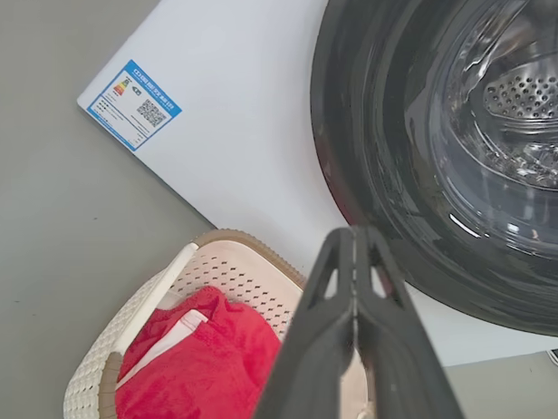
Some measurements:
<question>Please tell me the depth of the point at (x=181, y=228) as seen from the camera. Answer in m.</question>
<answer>0.599 meters</answer>
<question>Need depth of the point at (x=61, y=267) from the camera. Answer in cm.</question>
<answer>49.7 centimeters</answer>
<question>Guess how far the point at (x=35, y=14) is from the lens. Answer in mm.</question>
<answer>573 millimeters</answer>
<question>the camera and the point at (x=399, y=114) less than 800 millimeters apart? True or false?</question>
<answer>True</answer>
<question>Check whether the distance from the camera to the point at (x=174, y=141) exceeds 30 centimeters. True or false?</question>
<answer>True</answer>
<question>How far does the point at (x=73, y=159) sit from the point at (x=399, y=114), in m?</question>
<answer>0.377 meters</answer>
